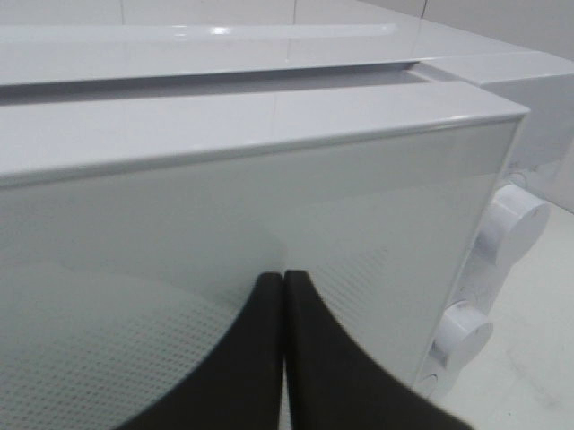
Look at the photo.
The camera is separated from the spot at pixel column 221, row 315 by 0.12 m.
The camera is separated from the spot at pixel column 52, row 236 by 0.09 m.
The camera is separated from the spot at pixel column 220, row 232 by 0.11 m.
